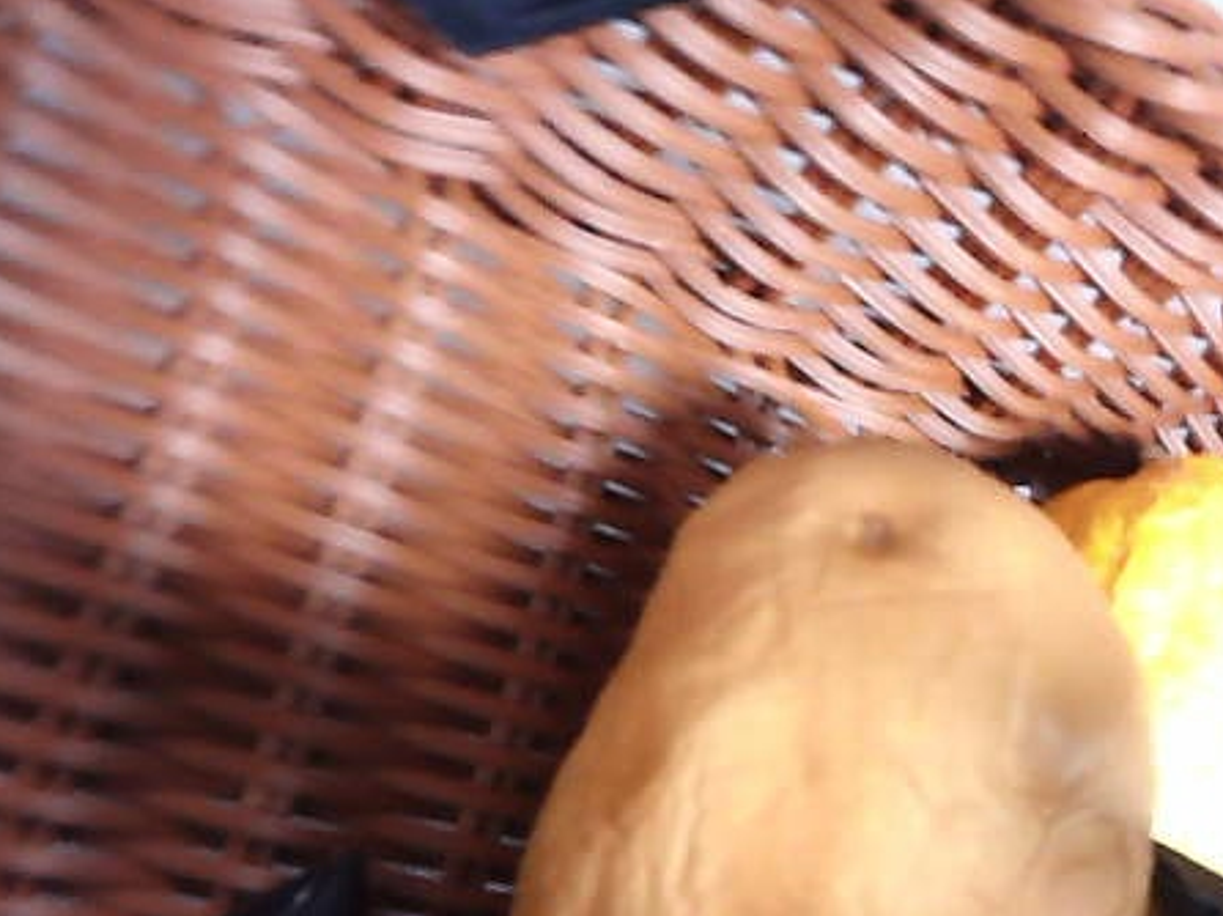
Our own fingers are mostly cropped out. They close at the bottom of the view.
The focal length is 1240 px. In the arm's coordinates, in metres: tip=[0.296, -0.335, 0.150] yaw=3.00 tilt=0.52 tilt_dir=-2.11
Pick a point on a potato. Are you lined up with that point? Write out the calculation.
Potato: at (832, 900)
Spot straight below the gripper: (752, 887)
Gap right in the image: about -0.001 m
Gap up in the image: about 0.001 m
Image right, in the arm's axes = (cos(yaw), sin(yaw)) = (cos(3.00), sin(3.00)) = (-0.990, 0.141)
Image up, in the arm's axes = (-sin(yaw), cos(yaw)) = (-0.141, -0.990)
Move = gap right * image right + gap up * image up = -0.001 * (-0.990, 0.141) + 0.001 * (-0.141, -0.990) = (0.001, -0.001) m
Target = tip + move = (0.296, -0.335) + (0.001, -0.001) = (0.297, -0.336) m
Distance to move = sqrt(0.001^2 + (-0.001)^2) = 0.001 m
Lined up (within 0.02 m)? 0.001 < 0.02, so yes
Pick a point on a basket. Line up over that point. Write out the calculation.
Basket: at (313, 352)
Spot straight below the gripper: (752, 887)
Gap right in the image: about -0.049 m
Gap up in the image: about 0.062 m
Image right, in the arm's axes = (cos(yaw), sin(yaw)) = (cos(3.00), sin(3.00)) = (-0.990, 0.141)
Image up, in the arm's axes = (-sin(yaw), cos(yaw)) = (-0.141, -0.990)
Move = gap right * image right + gap up * image up = -0.049 * (-0.990, 0.141) + 0.062 * (-0.141, -0.990) = (0.040, -0.068) m
Target = tip + move = (0.296, -0.335) + (0.040, -0.068) = (0.336, -0.403) m
Distance to move = sqrt(0.040^2 + (-0.068)^2) = 0.079 m
Lined up before the move (within 0.02 m)? 0.079 >= 0.02, so no
